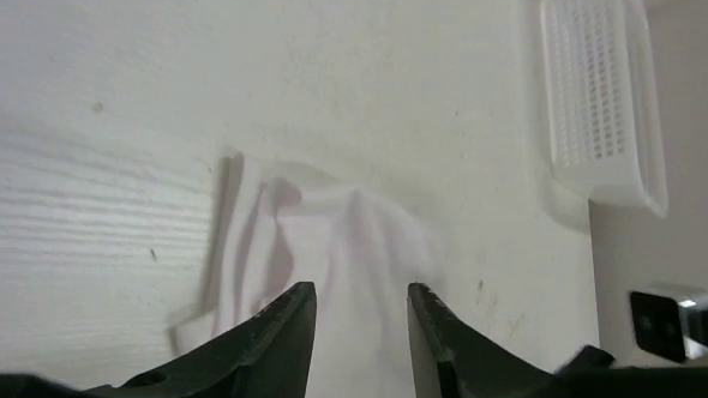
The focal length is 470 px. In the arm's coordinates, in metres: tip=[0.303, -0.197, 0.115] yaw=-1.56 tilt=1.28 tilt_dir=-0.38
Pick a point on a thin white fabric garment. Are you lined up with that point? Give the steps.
Thin white fabric garment: pixel (295, 225)
Going straight down, the gripper lands at: (188, 308)
Error right in the image ≈ 0.060 m
Error up in the image ≈ 0.050 m
Image right, in the arm's axes = (cos(yaw), sin(yaw)) = (cos(-1.56), sin(-1.56)) = (0.011, -1.000)
Image up, in the arm's axes = (-sin(yaw), cos(yaw)) = (1.000, 0.011)
Move = error right × image right + error up × image up = 0.060 × (0.011, -1.000) + 0.050 × (1.000, 0.011) = (0.051, -0.059) m
Goal = tip + move = (0.303, -0.197) + (0.051, -0.059) = (0.354, -0.256) m
Distance to move = √(0.051² + (-0.059)²) = 0.078 m
Lined up (within 0.02 m)? 0.078 ≥ 0.02, so no
